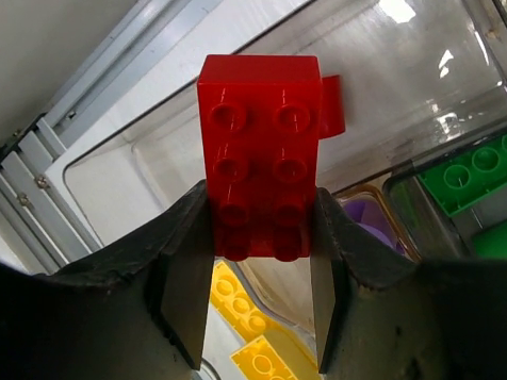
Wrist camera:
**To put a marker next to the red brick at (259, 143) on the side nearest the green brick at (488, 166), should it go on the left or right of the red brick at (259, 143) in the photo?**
right

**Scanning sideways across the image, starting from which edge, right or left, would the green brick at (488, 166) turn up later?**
left

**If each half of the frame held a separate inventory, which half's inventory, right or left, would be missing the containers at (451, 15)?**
left

